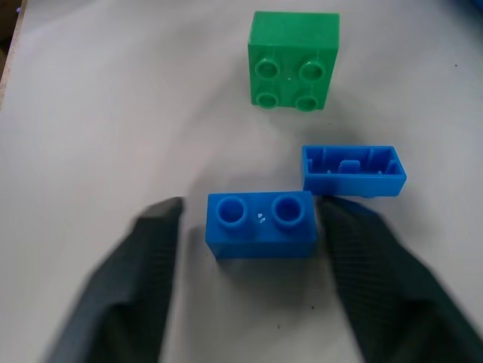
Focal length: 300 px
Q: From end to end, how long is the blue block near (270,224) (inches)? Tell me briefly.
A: My estimate is 1.2 in.
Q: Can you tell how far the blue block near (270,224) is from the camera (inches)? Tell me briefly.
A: 3.3 in.
